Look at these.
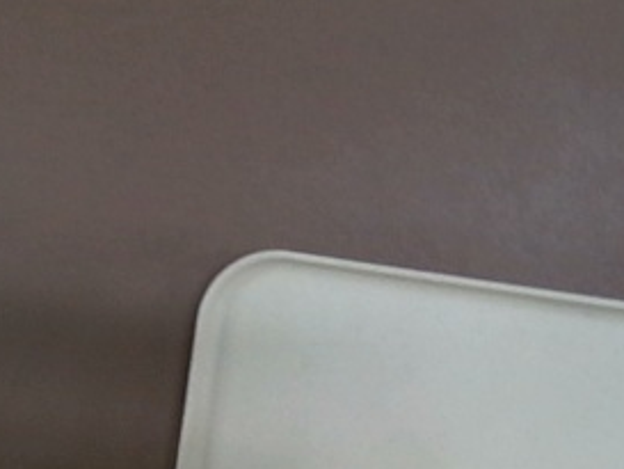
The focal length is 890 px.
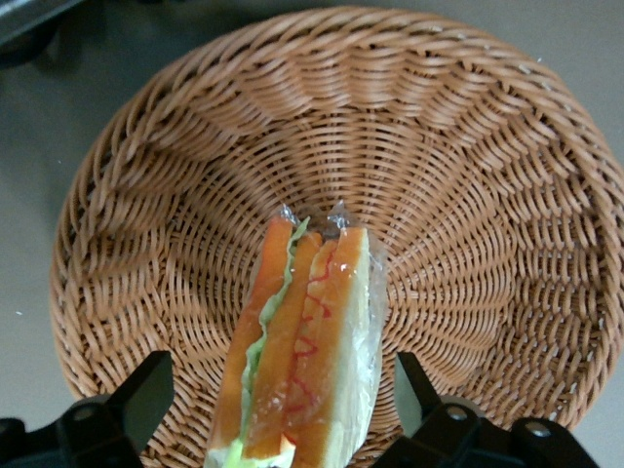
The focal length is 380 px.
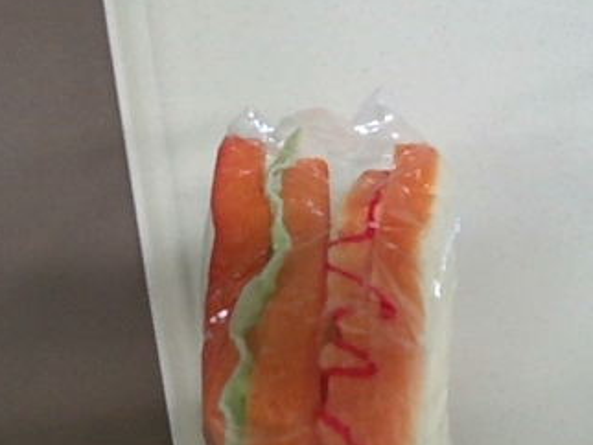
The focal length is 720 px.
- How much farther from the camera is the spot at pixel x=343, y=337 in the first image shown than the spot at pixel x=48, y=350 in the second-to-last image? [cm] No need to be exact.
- 14 cm
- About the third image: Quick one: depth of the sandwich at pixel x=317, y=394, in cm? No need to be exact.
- Roughly 11 cm
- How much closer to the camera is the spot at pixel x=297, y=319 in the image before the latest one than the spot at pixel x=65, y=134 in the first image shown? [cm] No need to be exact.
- 23 cm
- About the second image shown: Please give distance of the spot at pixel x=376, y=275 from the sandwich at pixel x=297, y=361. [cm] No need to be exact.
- Roughly 6 cm
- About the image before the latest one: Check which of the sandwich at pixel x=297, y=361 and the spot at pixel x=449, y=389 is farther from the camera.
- The spot at pixel x=449, y=389
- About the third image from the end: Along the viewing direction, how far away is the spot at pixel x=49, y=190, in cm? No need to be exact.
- Roughly 39 cm
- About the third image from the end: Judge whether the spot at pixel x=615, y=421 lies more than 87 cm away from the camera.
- No
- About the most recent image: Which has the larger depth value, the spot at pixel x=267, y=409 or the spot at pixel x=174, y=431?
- The spot at pixel x=174, y=431
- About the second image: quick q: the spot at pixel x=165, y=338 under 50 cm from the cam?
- Yes
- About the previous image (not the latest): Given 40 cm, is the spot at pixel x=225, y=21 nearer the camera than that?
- Yes
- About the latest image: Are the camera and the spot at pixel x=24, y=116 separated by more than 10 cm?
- Yes
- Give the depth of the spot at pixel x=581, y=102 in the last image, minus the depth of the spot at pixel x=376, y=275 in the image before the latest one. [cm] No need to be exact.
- 5 cm
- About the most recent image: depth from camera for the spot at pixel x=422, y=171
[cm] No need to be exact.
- Roughly 14 cm
